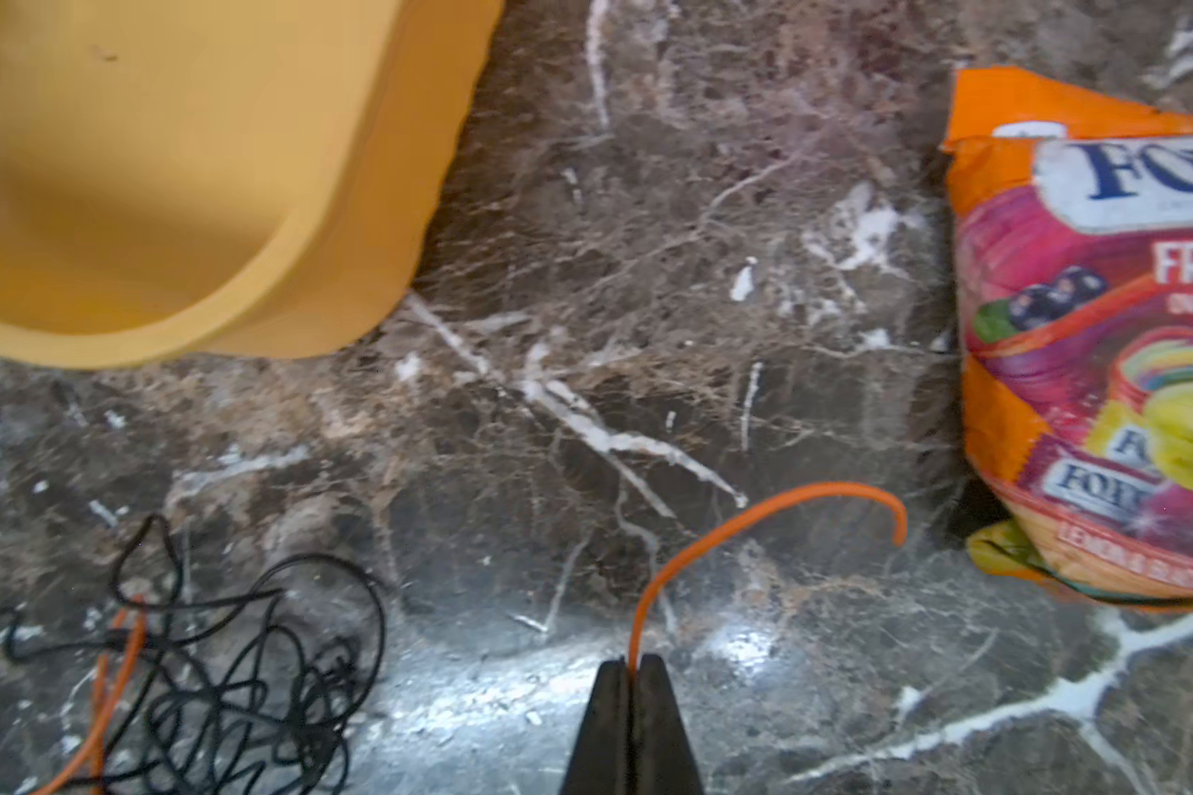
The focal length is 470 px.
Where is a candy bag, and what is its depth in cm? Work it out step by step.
Pixel: (1139, 348)
Edges: (1123, 100), (1123, 599)
Size in the image = 599 − 100 = 499 px
Physical size ≈ 14.3 cm
Depth = focal length × physical size ÷ size in the image = 470 × 14.3 ÷ 499 = 13.5 cm
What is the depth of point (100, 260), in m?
0.144
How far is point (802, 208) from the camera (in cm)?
15.8
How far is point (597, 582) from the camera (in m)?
0.151
